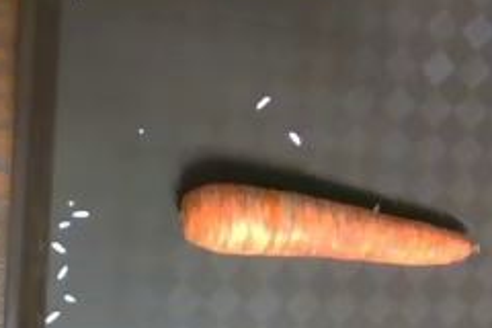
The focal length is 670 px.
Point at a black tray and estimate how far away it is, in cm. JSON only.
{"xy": [361, 42], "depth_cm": 28.2}
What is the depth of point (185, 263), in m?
0.278
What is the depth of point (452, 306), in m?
0.299
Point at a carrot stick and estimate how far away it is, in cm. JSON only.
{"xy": [242, 220], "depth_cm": 26.4}
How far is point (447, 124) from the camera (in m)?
0.291
